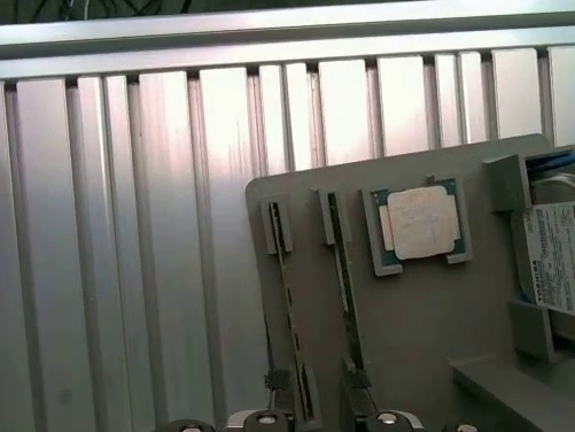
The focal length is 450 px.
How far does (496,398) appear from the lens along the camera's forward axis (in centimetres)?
23.9

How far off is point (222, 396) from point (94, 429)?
8.8 cm

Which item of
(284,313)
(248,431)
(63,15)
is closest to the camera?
(248,431)

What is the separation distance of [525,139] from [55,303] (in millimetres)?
333

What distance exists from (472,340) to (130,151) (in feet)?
0.855

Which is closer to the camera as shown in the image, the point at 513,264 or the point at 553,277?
the point at 553,277

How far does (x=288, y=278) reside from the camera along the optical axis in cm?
29.3

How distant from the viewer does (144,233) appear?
301 mm

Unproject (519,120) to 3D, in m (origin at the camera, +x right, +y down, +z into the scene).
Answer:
(0.159, -0.066, 0.310)

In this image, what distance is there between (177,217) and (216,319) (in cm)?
7.3

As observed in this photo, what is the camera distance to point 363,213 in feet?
0.965

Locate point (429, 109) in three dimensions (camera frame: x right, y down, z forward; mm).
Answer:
(98, -73, 313)

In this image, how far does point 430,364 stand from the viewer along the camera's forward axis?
294 mm

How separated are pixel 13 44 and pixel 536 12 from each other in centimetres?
35.3

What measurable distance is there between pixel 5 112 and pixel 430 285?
0.305m

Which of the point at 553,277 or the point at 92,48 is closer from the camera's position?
the point at 553,277

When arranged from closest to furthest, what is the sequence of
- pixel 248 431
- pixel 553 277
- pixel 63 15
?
1. pixel 248 431
2. pixel 553 277
3. pixel 63 15

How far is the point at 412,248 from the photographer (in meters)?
0.283

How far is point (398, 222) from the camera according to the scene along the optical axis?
0.930ft

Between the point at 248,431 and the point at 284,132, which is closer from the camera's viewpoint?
the point at 248,431

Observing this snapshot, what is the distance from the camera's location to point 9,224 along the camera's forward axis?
0.297m

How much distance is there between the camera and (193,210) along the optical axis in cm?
30.2

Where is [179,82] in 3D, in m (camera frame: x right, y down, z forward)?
(-0.072, -0.089, 0.307)
